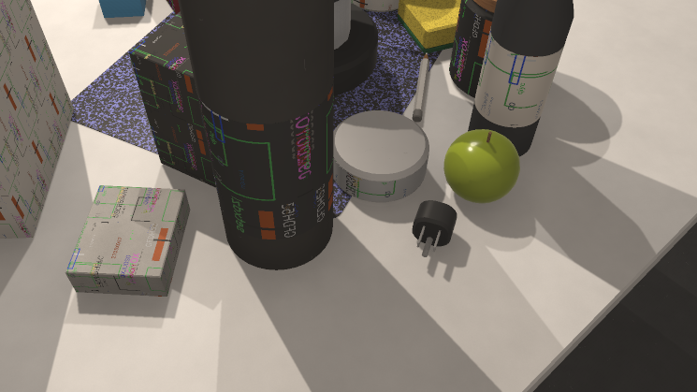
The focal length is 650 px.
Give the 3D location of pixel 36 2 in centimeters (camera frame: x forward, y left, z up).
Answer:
(73.3, 35.3, 21.9)

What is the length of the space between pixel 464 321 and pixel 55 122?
0.390 meters

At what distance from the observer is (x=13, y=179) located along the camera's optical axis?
48.8 centimetres

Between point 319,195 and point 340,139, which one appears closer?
point 319,195

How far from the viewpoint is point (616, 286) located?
502 millimetres

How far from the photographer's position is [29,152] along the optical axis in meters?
0.517

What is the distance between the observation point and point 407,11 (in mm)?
694

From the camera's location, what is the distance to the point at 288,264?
50.0 cm

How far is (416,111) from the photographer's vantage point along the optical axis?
2.011 feet

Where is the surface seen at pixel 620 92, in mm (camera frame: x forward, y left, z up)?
(654, -276, 105)

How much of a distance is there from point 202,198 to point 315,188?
142 millimetres

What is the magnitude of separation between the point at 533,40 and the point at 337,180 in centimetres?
19.3

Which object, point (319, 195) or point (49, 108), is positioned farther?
point (49, 108)

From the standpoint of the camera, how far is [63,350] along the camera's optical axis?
458 mm

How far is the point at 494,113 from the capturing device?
1.818 ft

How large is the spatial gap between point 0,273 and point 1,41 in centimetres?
17.5
